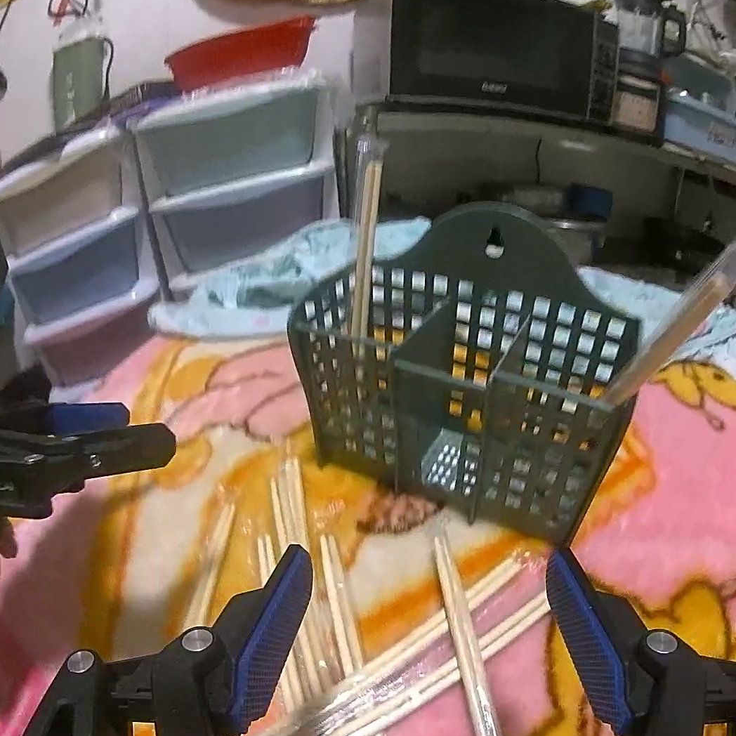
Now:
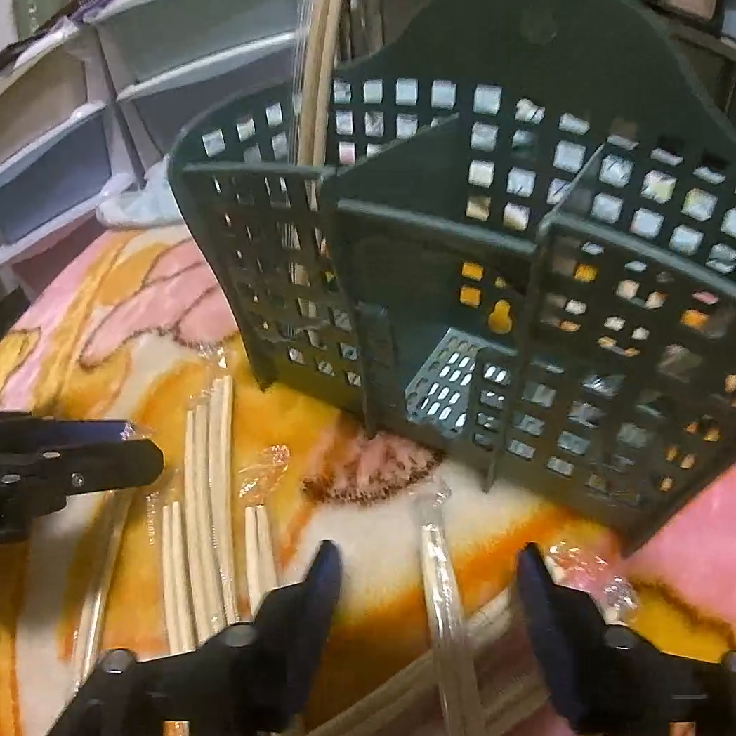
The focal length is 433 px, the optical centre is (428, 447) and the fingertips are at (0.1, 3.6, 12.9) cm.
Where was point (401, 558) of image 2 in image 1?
[422, 562]
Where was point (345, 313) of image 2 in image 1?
[391, 418]
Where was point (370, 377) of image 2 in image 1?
[401, 458]
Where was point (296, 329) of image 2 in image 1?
[354, 428]
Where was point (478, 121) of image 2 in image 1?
[460, 302]
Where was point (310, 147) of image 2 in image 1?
[359, 313]
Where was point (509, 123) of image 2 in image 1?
[477, 304]
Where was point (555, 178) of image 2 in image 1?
[504, 336]
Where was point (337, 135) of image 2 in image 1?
[373, 303]
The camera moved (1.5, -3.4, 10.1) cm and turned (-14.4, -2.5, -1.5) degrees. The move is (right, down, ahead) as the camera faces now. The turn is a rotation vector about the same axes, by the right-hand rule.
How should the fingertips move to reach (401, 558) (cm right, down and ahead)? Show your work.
In image 1: (422, 562)
Lens distortion: small
Without the rotation = (422, 562) rotated by (14.4, 2.5, 1.5) degrees = (439, 451)
Parallax in y = 451 − 558 = -107 px
Pixels from centre = 451 − 447 = 4 px
Depth = (focal length × move down − pixels from centre × move ahead) / parallax = (433 × (-3.4) − 4 × 10.1) / (-107) = (-1472.2 − 40.4) / (-107) = -1512.6 / (-107) = 14.1 cm
Right of the camera = (x − centre x) × depth / focal length = (401 − 428) × 14.1 / 433 = -0.9 cm
Down from the camera = (y − centre y) × depth / focal length = (558 − 447) × 14.1 / 433 = 3.6 cm
Offset = (right, down, depth) − fingertips = (-0.9, 3.6, 14.1) − (0.1, 3.6, 12.9) = (-1.0, 0.0, 1.2) cm
Is that point where the fingertips would close? maybe
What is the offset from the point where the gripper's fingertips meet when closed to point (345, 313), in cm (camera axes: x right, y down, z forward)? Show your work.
In image 1: (391, 418)
Lens distortion: small
Without the rotation = (391, 418) rotated by (14.4, 2.5, 1.5) degrees = (411, 304)
Parallax in x = 411 − 345 = 66 px
Pixels from centre = 411 − 428 = -17 px
Depth = (focal length × move right − pixels from centre × move ahead) / parallax = (433 × 1.5 − (-17) × 10.1) / 66 = (649.5 − (-171.7)) / 66 = 821.2 / 66 = 12.4 cm
Right of the camera ≈ -2.5 cm
Down from the camera ≈ -4.0 cm
Offset = (right, down, depth) − fingertips = (-2.5, -4.0, 12.4) − (0.1, 3.6, 12.9) = (-2.6, -7.6, -0.5) cm
Is that point where the fingertips would close? no
